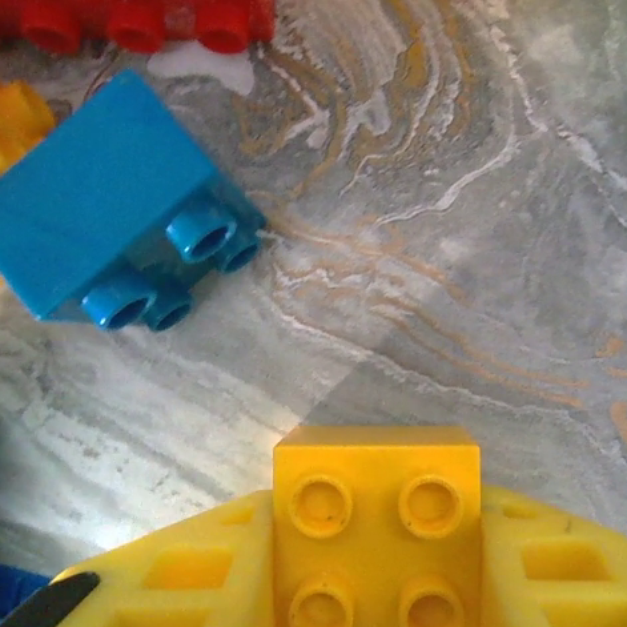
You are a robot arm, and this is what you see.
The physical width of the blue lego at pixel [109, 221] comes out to 3 cm.
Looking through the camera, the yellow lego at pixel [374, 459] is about 7 cm away.
